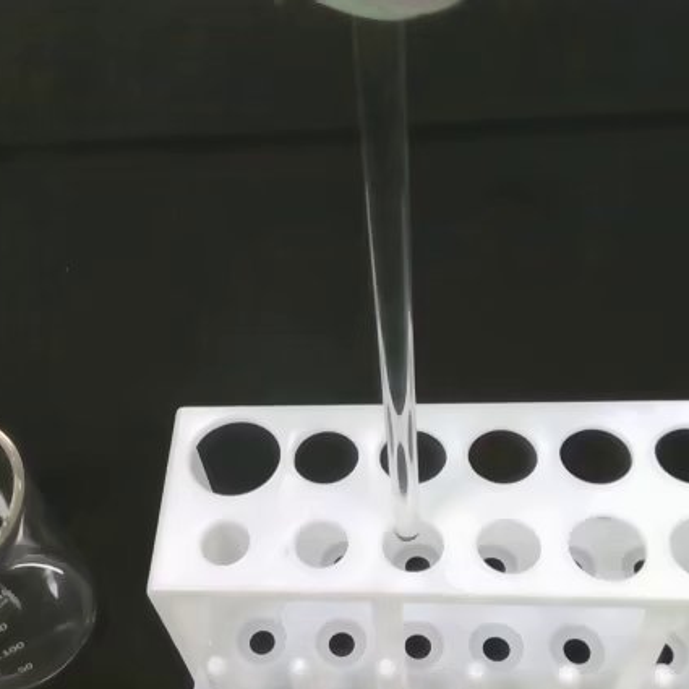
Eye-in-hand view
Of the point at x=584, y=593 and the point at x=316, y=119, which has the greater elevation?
The point at x=584, y=593
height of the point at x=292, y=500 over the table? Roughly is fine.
88 mm
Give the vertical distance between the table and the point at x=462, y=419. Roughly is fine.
88 mm
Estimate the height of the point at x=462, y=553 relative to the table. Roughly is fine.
89 mm
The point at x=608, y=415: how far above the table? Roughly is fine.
89 mm
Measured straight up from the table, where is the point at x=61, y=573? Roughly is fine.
43 mm
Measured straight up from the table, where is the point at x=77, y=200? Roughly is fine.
0 mm
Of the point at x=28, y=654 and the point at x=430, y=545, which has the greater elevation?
The point at x=430, y=545
